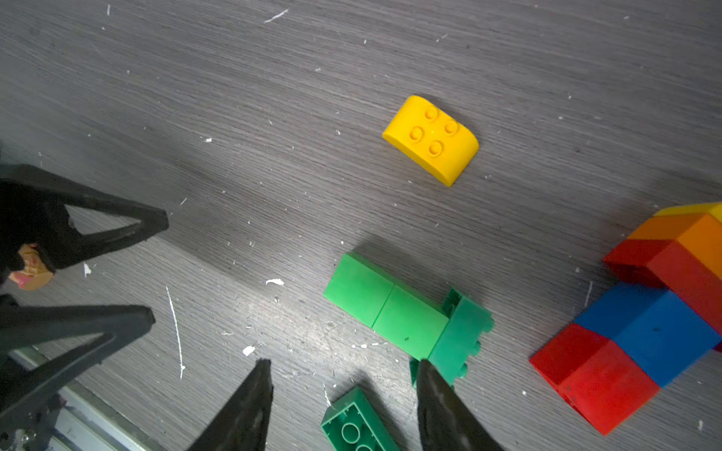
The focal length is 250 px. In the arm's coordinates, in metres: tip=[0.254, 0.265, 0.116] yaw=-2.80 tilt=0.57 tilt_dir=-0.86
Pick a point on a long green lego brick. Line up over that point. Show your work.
Long green lego brick: at (359, 287)
Spot straight below the gripper: (375, 319)
Error right in the image ≈ -0.010 m
Error up in the image ≈ 0.019 m
Image right, in the arm's axes = (cos(yaw), sin(yaw)) = (cos(-2.80), sin(-2.80)) = (-0.942, -0.335)
Image up, in the arm's axes = (-sin(yaw), cos(yaw)) = (0.335, -0.942)
Move = error right · image right + error up · image up = -0.010 · (-0.942, -0.335) + 0.019 · (0.335, -0.942) = (0.016, -0.015) m
New position = tip + move = (0.254, 0.265) + (0.016, -0.015) = (0.270, 0.250) m
Length of the move = √(0.016² + (-0.015)²) = 0.022 m
Lined up before moving (within 0.02 m)? 0.022 ≥ 0.02, so no
